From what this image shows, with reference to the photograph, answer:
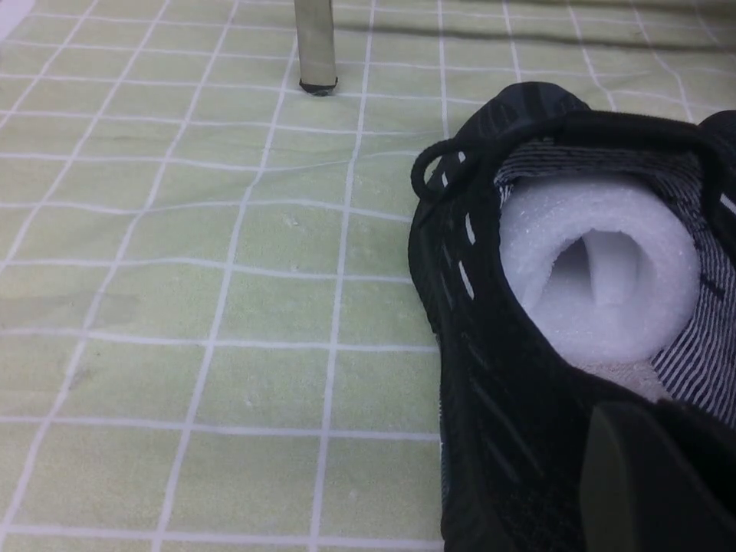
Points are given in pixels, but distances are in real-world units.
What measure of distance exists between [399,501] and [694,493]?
0.495ft

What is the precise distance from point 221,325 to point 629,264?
0.516 ft

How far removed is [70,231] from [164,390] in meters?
0.106

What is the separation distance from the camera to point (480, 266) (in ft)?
0.706

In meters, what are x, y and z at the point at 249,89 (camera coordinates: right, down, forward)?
(-0.070, -0.111, 0.415)

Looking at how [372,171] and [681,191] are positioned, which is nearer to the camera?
[681,191]

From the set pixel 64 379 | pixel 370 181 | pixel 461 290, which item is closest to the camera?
pixel 461 290

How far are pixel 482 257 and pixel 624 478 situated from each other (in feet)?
0.409

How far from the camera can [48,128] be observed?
37.9 cm

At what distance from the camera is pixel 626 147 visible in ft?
0.651

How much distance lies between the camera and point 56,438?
242 millimetres

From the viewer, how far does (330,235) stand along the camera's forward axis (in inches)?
12.63

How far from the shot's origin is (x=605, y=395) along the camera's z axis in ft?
0.557

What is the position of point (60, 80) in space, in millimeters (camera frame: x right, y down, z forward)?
(-181, -116, 416)

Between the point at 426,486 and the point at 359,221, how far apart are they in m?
0.139

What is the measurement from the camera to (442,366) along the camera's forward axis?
24.0cm

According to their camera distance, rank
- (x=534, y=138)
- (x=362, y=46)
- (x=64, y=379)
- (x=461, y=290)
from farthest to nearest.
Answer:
(x=362, y=46) > (x=64, y=379) > (x=461, y=290) > (x=534, y=138)

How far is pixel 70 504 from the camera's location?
0.225m

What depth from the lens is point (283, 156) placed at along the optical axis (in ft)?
1.206

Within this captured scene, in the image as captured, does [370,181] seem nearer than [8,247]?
No

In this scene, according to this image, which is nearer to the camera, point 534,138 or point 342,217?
point 534,138

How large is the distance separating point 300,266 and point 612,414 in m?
0.211

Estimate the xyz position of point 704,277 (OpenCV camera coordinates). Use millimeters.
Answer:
(108, 0, 221)
